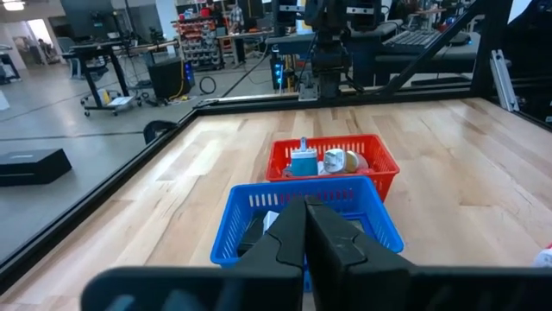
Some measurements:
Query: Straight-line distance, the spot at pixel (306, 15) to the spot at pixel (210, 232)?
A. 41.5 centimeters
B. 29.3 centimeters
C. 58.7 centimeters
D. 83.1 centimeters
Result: A
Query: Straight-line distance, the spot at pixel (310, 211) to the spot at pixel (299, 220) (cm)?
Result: 0.9 centimeters
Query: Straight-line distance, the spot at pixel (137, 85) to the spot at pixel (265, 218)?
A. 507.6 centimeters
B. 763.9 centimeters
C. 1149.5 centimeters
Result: A
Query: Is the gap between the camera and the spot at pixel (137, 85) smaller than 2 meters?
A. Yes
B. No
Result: B
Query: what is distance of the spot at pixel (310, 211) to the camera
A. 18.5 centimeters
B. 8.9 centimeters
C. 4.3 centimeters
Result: B
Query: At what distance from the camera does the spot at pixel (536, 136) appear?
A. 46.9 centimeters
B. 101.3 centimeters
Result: A
